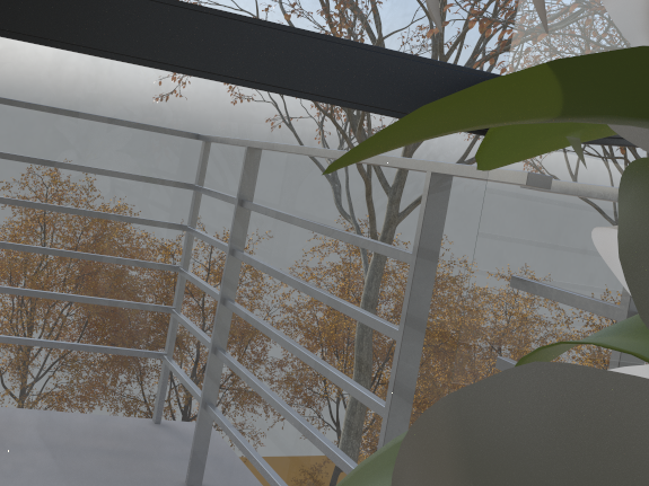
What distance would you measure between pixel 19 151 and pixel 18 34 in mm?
2386

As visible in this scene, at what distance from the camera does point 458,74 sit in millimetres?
1445

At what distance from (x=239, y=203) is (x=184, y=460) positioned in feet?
5.97

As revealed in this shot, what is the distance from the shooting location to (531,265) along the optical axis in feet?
12.6

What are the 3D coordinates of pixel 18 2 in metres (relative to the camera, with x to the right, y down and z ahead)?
(-0.38, -0.30, 1.21)

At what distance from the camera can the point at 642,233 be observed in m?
0.21

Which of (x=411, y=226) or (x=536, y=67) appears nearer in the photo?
(x=536, y=67)

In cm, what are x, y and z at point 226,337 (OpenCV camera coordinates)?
(-68, 65, 696)

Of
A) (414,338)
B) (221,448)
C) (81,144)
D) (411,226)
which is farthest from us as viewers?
(221,448)

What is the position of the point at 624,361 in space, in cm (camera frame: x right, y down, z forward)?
(168, 66, 571)

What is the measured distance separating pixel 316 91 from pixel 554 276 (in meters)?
2.52

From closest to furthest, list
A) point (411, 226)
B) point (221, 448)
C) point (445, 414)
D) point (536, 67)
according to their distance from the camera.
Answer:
point (536, 67) → point (445, 414) → point (411, 226) → point (221, 448)

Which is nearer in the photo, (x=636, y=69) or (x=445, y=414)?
(x=636, y=69)

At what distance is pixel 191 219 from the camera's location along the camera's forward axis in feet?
24.7

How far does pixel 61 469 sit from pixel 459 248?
11.9 feet

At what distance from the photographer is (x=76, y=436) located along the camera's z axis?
22.9ft

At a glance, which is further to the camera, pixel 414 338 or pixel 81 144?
pixel 414 338

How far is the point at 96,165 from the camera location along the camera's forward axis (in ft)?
12.3

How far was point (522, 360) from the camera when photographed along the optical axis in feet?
1.18

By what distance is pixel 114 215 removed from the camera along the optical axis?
24.0 ft

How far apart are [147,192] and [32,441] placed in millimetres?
3681

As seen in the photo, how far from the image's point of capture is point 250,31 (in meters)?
1.32

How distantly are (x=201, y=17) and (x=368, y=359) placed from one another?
74.1ft
